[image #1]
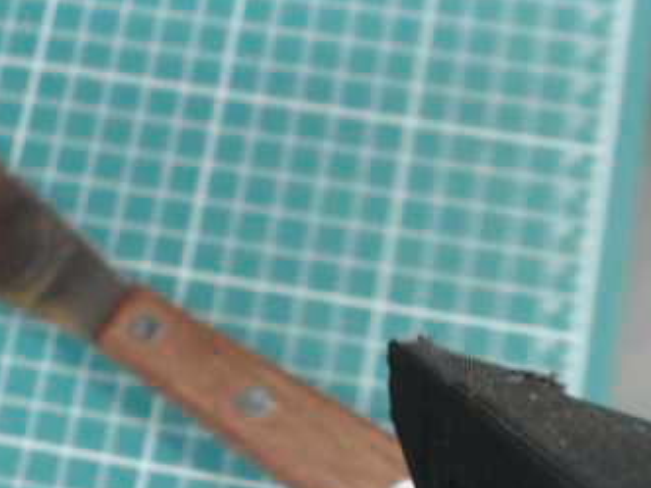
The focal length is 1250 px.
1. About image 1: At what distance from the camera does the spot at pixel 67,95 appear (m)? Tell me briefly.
I'd estimate 0.34 m.
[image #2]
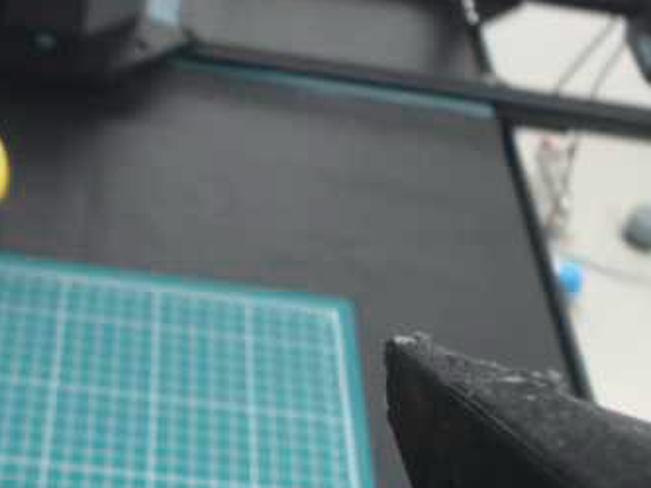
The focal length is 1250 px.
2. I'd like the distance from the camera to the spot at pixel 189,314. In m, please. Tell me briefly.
I'd estimate 0.68 m.
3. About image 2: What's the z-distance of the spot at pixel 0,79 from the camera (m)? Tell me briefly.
Its depth is about 0.81 m.
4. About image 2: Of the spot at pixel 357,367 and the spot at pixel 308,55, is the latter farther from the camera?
yes
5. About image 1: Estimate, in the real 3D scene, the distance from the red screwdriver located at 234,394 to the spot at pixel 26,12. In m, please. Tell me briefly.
It's about 0.13 m.
